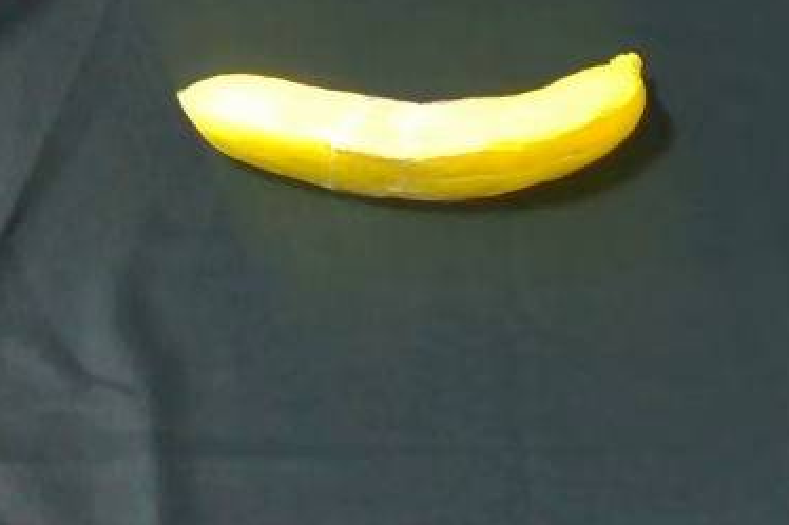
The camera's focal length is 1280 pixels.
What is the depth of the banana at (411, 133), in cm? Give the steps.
Real size ≈ 16.9 cm
Endpoints: (212, 144), (637, 121)
Apparent size = √((637 - 212)² + (144 - 121)²) = 426 px
Distance = focal length · real size / apparent size = 1280 · 16.9 / 426 = 50.8 cm
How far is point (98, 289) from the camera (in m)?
0.480
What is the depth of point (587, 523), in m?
0.409
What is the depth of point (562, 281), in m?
0.476
